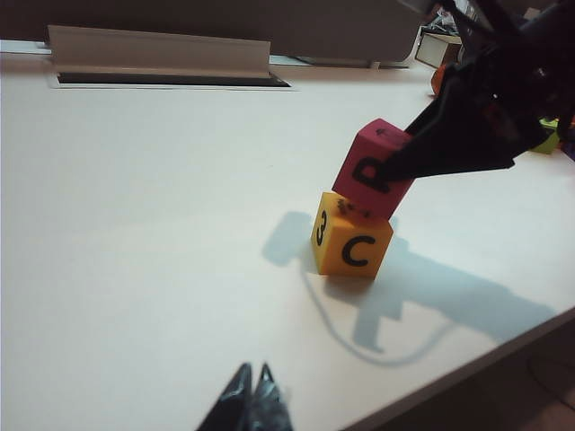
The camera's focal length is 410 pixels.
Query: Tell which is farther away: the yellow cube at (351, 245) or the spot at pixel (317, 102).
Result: the spot at pixel (317, 102)
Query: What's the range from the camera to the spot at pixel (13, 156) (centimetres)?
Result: 40.0 centimetres
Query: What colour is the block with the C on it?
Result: Yellow-orange
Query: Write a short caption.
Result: A robot gripper holds one lettered block on top of another on a white table.
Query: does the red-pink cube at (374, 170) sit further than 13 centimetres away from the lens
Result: yep
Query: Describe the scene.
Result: A dark gripper holds a tilted, lettered block against another block on a white table. Shadows fall across the tabletop around them. A long, low object sits at the far side of the table, with some clutter at the right edge.
